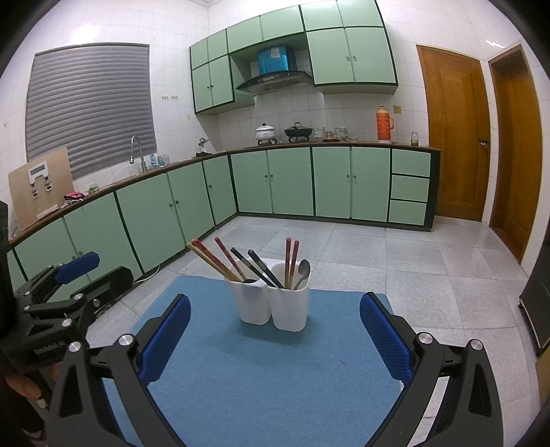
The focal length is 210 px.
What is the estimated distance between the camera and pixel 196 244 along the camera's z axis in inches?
12.13

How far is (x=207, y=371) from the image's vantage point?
0.30 m

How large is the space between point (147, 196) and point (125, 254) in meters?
0.47

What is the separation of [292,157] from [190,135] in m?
1.33

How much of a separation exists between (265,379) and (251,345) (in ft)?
0.26

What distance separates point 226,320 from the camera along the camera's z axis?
1.383 ft

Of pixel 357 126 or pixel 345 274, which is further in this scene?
pixel 357 126

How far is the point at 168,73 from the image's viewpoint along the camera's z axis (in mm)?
1692

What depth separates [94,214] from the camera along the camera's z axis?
0.99 m

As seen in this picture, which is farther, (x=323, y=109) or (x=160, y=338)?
(x=323, y=109)

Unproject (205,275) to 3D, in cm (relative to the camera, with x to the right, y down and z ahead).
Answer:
(-50.6, 30.0, 145.0)

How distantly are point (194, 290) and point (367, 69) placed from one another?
2.05m

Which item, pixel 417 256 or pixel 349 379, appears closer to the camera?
pixel 349 379

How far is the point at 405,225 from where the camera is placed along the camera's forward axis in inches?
67.42

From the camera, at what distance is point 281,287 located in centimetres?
33.9

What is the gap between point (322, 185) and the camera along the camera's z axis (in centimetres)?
192.5

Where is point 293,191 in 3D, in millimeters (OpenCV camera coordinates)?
(184, -425, 2089)

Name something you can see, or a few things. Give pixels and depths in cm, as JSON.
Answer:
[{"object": "cups", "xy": [275, 304], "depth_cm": 34.8}, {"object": "metal spoon", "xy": [303, 272], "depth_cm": 35.5}]
